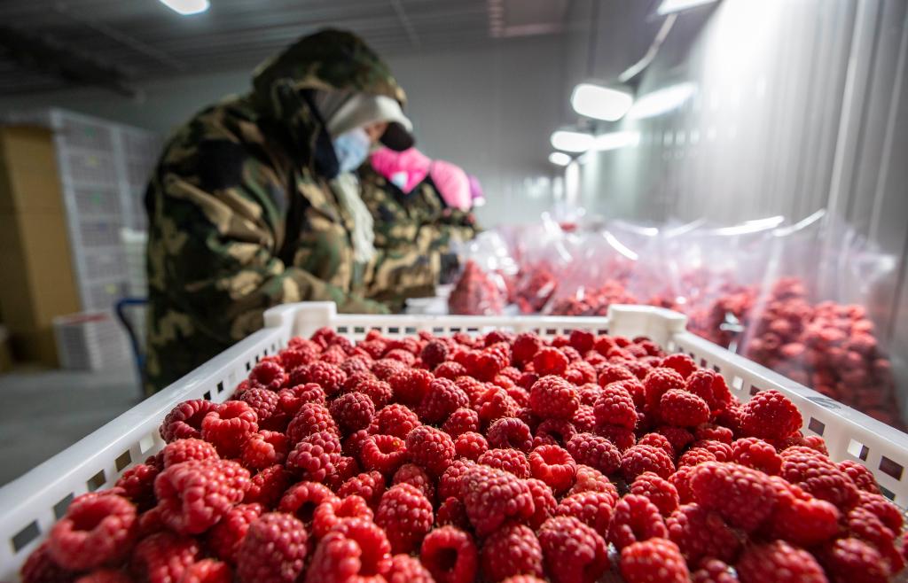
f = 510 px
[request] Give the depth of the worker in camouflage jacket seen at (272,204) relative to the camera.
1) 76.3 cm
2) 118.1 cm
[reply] 2
